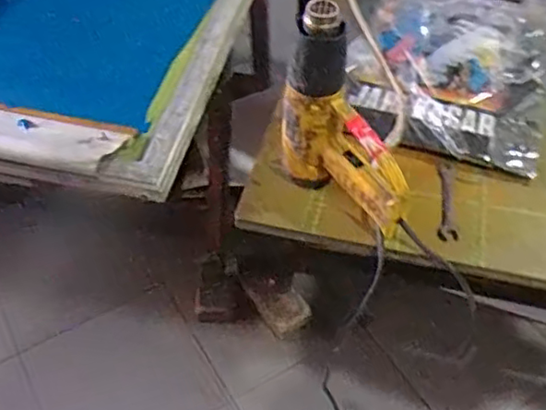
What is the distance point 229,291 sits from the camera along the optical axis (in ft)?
5.539

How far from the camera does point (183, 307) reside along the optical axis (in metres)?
1.707

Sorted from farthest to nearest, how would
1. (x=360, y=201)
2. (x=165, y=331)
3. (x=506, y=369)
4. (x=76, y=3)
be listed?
(x=165, y=331) → (x=506, y=369) → (x=76, y=3) → (x=360, y=201)

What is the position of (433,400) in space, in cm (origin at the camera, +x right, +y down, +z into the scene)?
(38.5, 46.7, 151.0)

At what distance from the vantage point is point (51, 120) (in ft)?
2.753

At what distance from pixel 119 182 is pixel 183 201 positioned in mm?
876

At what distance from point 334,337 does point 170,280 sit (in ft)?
1.505

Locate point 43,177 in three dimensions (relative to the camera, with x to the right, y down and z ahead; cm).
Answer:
(-28.0, -3.3, 79.8)

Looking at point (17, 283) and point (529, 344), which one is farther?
point (17, 283)

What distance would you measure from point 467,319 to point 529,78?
0.762m

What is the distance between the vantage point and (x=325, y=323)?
162.7 cm

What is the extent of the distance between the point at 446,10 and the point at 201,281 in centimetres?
97.0

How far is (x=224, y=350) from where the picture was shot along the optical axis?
1.688 m

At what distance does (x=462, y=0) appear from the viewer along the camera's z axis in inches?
41.65

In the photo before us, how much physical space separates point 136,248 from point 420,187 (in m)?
1.049

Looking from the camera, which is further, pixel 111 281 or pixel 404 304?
pixel 111 281

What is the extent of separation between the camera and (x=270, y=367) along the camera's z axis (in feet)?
5.413

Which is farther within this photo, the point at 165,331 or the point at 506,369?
the point at 165,331

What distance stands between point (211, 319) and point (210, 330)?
0.030m

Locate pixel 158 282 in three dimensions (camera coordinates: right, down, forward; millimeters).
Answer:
(-302, 203, 1704)

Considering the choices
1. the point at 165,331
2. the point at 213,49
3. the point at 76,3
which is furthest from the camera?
the point at 165,331

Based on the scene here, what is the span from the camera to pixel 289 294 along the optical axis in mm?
1667

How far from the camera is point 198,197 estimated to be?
163.5 centimetres
